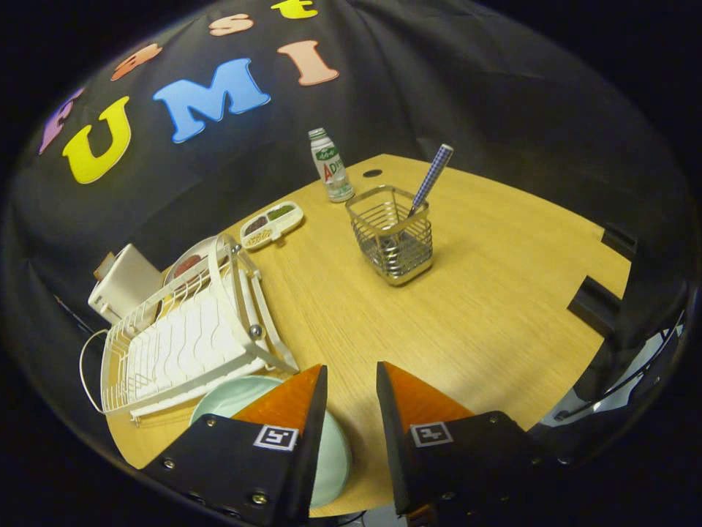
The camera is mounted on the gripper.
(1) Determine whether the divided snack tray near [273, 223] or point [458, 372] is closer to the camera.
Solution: point [458, 372]
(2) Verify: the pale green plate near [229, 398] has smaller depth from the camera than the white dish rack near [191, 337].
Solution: yes
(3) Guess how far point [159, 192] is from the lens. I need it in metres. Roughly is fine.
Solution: 0.53 m
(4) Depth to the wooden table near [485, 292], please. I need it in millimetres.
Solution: 234 mm
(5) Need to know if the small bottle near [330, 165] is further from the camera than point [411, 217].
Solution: yes
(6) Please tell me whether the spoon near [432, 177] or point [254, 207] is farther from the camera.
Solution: point [254, 207]
